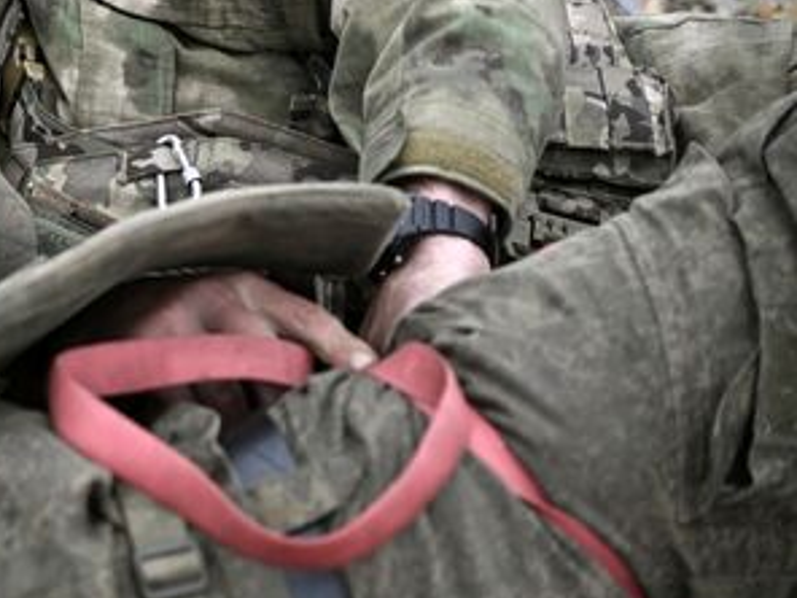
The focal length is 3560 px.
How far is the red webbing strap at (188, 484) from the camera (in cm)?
165.9
